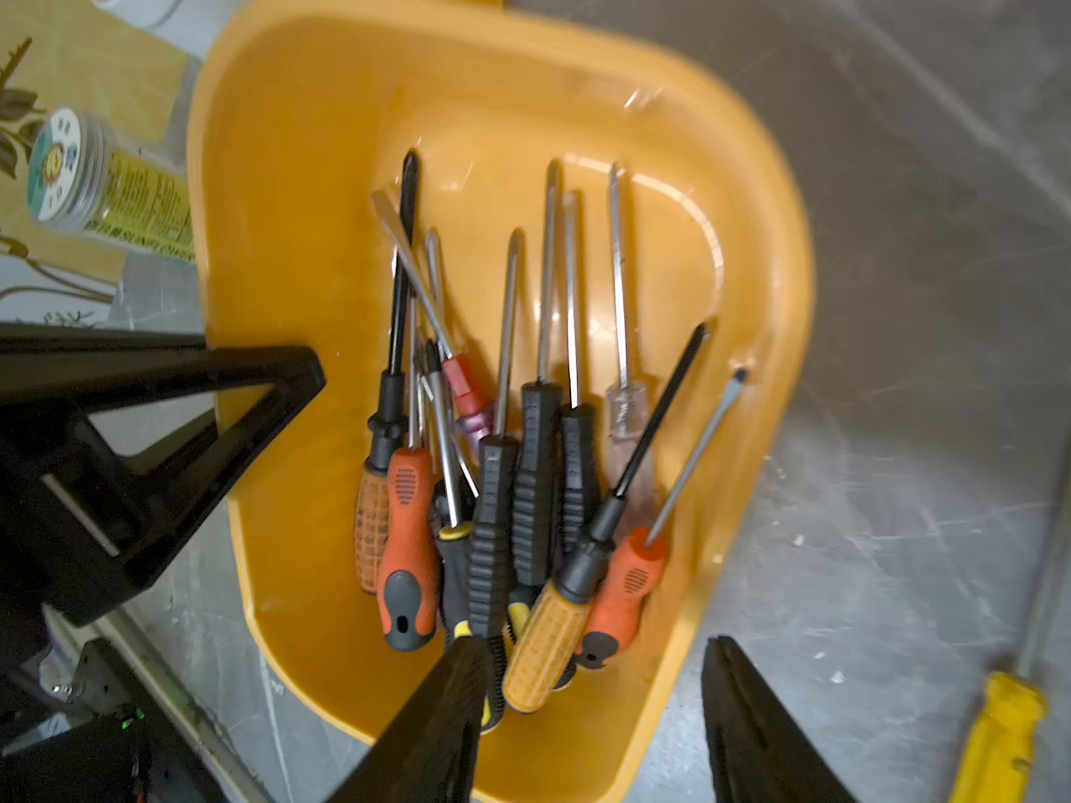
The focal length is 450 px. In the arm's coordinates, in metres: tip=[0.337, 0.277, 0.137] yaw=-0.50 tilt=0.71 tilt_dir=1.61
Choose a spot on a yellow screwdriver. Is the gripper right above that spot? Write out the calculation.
Yellow screwdriver: at (1000, 722)
Going straight down, the gripper lands at: (663, 582)
Offset right in the image ~ 0.106 m
Offset up in the image ~ -0.044 m
Image right, in the arm's axes = (cos(yaw), sin(yaw)) = (cos(-0.50), sin(-0.50)) = (0.878, -0.479)
Image up, in the arm's axes = (-sin(yaw), cos(yaw)) = (0.479, 0.878)
Move = offset right * image right + offset up * image up = 0.106 * (0.878, -0.479) + (-0.044) * (0.479, 0.878) = (0.072, -0.089) m
New position = tip + move = (0.337, 0.277) + (0.072, -0.089) = (0.409, 0.188) m
Length of the move = sqrt(0.072**2 + (-0.089)**2) = 0.114 m
Lined up (within 0.02 m)? 0.114 >= 0.02, so no
